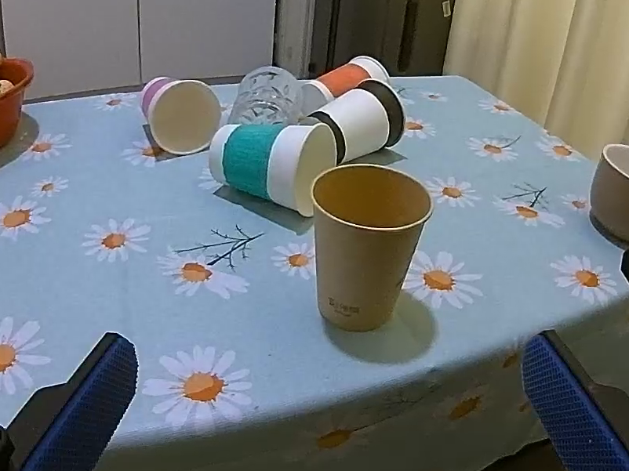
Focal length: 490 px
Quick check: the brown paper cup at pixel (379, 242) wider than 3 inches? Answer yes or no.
no
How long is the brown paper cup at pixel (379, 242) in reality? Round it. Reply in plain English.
The estimated length of the brown paper cup at pixel (379, 242) is 4 inches.
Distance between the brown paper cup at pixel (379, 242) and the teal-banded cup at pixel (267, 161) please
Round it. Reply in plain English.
The direct distance between the brown paper cup at pixel (379, 242) and the teal-banded cup at pixel (267, 161) works out to 6 inches.
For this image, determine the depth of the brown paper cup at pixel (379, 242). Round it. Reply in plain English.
Along the camera's viewing axis, the brown paper cup at pixel (379, 242) is 10 inches out.
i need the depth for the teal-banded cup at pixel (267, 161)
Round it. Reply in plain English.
The distance between the lens and the teal-banded cup at pixel (267, 161) is 15 inches.
